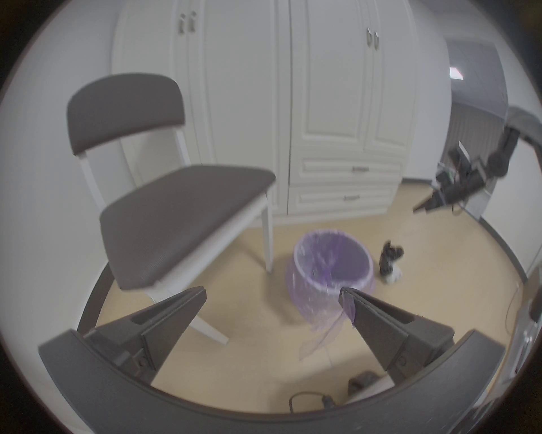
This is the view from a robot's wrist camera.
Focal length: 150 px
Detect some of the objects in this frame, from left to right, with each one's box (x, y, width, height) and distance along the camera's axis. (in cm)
- trash can with purple bag: [286, 229, 89, 98]; 47.9 cm
- black and white figurine: [379, 240, 25, 44]; 49.1 cm

